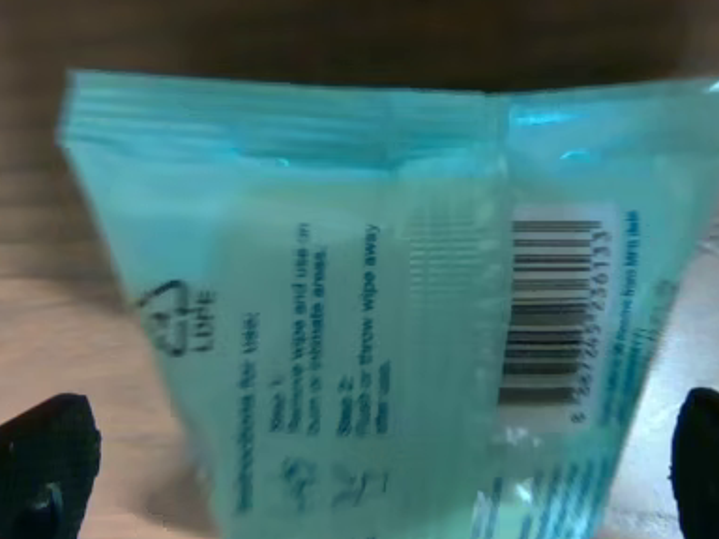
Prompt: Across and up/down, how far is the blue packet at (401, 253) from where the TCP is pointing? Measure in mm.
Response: Right 7 mm and up 37 mm.

